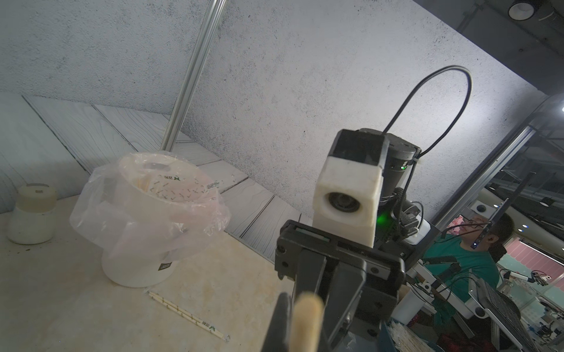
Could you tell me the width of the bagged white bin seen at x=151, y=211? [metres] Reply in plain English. Measured across, the bagged white bin seen at x=151, y=211 comes to 0.243 metres.
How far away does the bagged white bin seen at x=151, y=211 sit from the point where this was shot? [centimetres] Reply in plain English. The distance from the camera to the bagged white bin seen at x=151, y=211 is 35.5 centimetres.
